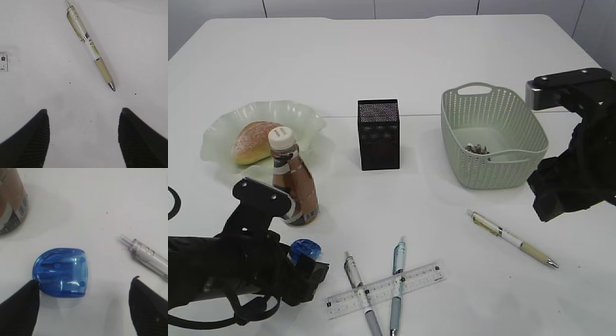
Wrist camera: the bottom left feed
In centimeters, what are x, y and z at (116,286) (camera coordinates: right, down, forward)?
(2.7, 2.8, 14.3)

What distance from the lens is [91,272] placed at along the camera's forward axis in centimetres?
14.5

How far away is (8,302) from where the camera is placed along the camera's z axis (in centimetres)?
8.7

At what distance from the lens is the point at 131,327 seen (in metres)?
0.135

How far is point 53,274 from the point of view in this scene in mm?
126

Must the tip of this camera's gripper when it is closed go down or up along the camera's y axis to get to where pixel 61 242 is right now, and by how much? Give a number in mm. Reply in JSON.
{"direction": "up", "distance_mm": 36}

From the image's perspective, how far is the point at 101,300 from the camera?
0.139m

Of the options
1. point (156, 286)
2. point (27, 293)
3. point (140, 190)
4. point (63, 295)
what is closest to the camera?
point (27, 293)

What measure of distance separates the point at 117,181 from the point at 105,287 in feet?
0.349

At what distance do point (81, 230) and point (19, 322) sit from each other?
92 millimetres

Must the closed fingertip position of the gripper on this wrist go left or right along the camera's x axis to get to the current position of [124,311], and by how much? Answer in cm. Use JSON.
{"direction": "right", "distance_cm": 3.1}

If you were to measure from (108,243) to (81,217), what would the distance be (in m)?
0.035

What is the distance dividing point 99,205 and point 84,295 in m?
0.085

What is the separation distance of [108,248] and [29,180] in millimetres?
101

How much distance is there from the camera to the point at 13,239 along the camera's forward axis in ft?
0.484

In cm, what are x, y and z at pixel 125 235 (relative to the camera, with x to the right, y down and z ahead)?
(3.7, -1.5, 15.7)

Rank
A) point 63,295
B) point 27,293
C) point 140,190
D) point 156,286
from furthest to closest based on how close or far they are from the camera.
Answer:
point 140,190 → point 156,286 → point 63,295 → point 27,293

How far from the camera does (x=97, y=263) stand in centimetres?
14.8

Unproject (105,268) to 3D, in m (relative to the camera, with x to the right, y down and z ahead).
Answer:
(0.018, 0.014, 0.147)

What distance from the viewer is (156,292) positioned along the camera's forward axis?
145 millimetres

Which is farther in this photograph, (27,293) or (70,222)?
(70,222)

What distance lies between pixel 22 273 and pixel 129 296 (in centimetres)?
8.4

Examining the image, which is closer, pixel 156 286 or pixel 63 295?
pixel 63 295

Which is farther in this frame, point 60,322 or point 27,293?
point 60,322

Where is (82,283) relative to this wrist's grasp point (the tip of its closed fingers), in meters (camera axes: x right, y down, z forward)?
(-0.001, -0.005, 0.006)

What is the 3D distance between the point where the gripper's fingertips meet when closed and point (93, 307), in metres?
0.024

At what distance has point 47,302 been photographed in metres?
0.136
